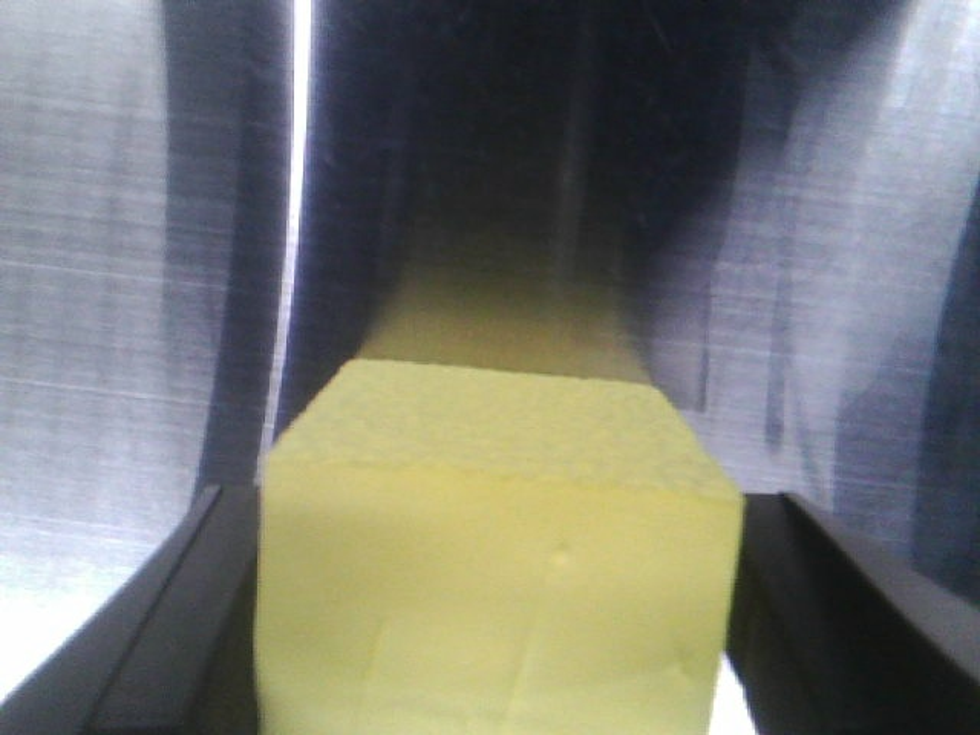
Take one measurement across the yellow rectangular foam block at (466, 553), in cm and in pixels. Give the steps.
Physical size ≈ 5.2 cm
Edges: (261, 544), (734, 567)
Size in the image = sqrt((734 - 261)^2 + (567 - 544)^2) = 474 px
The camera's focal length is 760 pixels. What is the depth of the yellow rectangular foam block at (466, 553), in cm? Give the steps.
Distance = focal length * physical size / size in the image = 760 * 5.2 / 474 = 8.3 cm
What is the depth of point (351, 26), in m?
0.13
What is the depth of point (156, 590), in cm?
8.2
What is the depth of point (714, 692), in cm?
8.9
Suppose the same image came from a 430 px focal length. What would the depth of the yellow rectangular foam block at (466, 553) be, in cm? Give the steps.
Distance = focal length * physical size / size in the image = 430 * 5.2 / 474 = 4.7 cm
